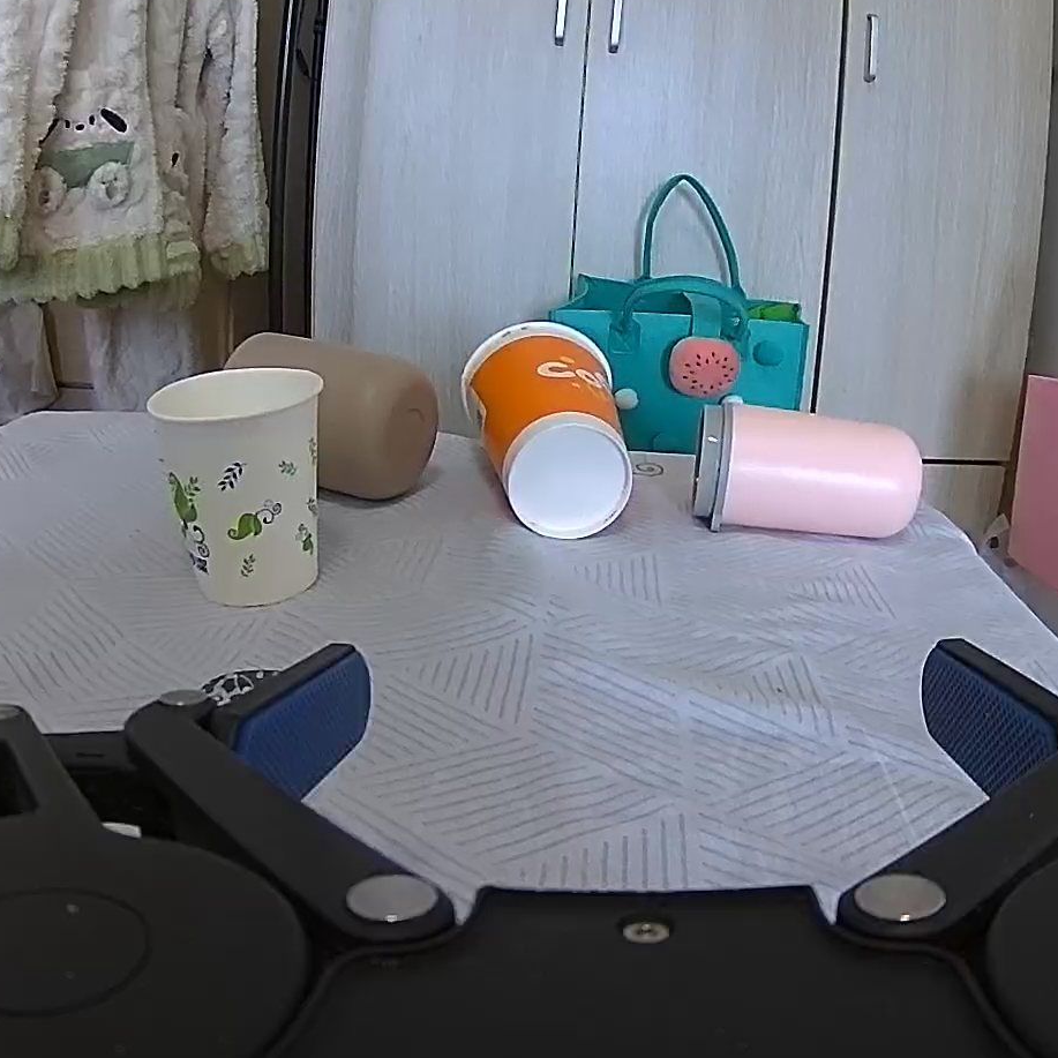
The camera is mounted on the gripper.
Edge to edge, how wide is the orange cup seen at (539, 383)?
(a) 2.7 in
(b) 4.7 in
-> a
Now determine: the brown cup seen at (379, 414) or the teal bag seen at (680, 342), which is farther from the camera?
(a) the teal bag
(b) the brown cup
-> a
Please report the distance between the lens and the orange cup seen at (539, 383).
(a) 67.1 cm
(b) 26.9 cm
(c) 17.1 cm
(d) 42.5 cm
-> d
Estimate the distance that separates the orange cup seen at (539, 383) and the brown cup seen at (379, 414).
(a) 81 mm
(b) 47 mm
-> a
